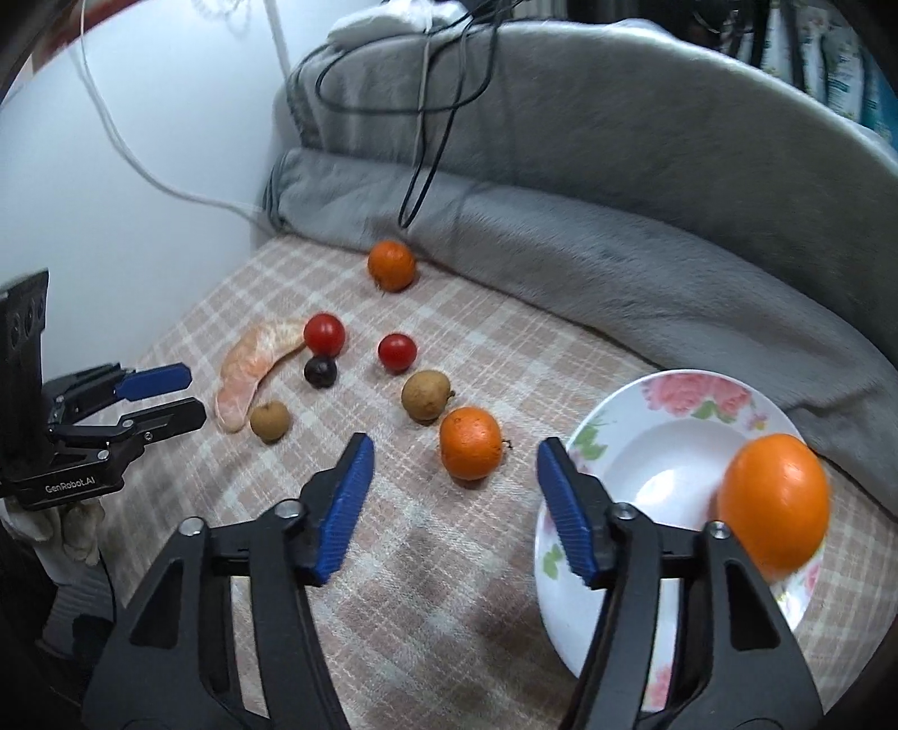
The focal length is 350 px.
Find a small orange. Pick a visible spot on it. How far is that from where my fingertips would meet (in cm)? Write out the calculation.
Where the fingertips would meet: pixel (455, 449), depth ≈ 12.9 cm
Small orange: pixel (470, 442), depth ≈ 15.7 cm
Ahead = object depth - fingertip depth = 15.7 - 12.9 = 2.8 cm
Right of the fingertips ≈ 0.7 cm
Down from the fingertips ≈ 0.5 cm
Total distance = √(ahead² + right² + down²) = √(2.8² + 0.7² + 0.5²) = 2.9 cm
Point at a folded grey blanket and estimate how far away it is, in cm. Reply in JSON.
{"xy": [562, 214], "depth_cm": 21.1}
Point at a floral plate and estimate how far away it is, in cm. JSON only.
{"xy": [635, 450], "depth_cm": 15.7}
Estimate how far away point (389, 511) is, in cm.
17.2
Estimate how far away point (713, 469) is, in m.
0.148
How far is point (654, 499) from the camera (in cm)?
14.8
